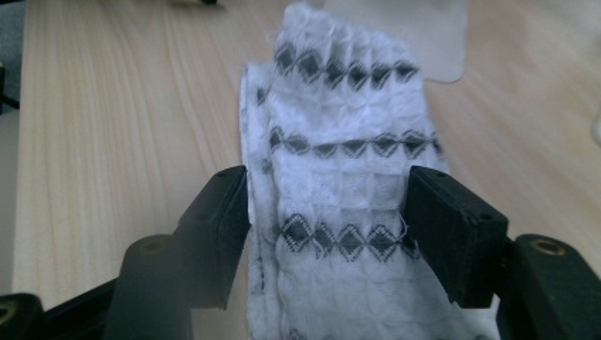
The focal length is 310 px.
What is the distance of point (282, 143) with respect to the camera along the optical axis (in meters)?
0.119

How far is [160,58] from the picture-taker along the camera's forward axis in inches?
6.87

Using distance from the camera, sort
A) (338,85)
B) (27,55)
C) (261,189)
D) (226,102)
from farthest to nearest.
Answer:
(27,55) > (226,102) > (338,85) > (261,189)

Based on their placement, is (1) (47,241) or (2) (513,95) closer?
(1) (47,241)

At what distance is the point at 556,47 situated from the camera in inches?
6.66

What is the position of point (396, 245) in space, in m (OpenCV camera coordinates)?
(0.030, 0.023, 0.095)

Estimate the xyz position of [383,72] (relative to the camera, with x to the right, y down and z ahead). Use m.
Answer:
(0.037, -0.043, 0.138)

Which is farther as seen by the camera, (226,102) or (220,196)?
(226,102)

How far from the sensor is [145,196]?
5.27 inches

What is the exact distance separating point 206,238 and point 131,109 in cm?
11.8

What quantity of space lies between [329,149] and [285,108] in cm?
2.9

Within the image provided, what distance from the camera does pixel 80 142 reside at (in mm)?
148

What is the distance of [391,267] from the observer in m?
0.092

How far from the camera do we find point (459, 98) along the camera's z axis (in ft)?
0.506

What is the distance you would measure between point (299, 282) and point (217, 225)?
0.034 meters

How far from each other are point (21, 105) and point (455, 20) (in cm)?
24.5

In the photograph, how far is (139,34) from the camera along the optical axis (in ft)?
0.606

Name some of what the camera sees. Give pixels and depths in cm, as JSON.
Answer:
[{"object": "cloth", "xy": [340, 128], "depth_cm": 12.5}]
